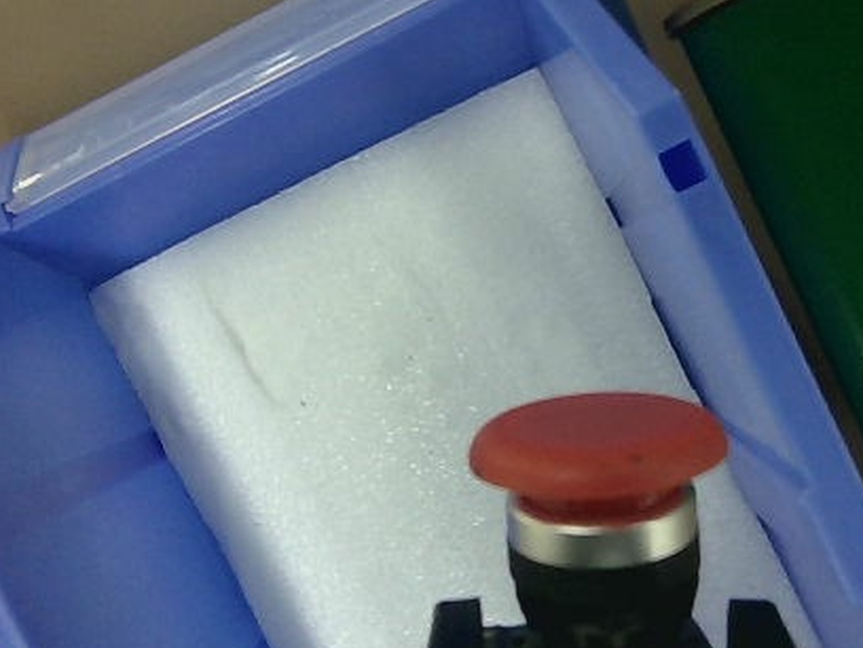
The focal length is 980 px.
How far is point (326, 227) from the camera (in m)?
0.340
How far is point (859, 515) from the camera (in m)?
0.235
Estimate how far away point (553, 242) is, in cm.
33.9
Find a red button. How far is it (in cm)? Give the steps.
Position in the image: (601, 458)
Opposite edges: (470, 457), (722, 457)
Span in the image = 722 - 470 = 252 px
Real span ≈ 4.1 cm
Distance = focal length · real span / span in the image = 980 · 4.1 / 252 = 15.9 cm
